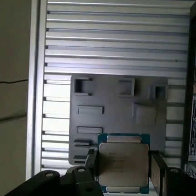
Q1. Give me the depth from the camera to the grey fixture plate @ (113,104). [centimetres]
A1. Around 40.7 centimetres.

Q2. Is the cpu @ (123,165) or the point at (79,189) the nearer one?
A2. Closer: the point at (79,189)

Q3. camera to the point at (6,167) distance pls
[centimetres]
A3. I'd estimate 131.7 centimetres.

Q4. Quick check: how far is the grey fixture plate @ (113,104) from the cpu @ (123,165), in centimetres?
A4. About 25.7 centimetres.

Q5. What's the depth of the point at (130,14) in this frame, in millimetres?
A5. Approximately 409 millimetres.

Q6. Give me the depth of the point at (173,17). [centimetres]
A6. Maybe 39.9 centimetres.

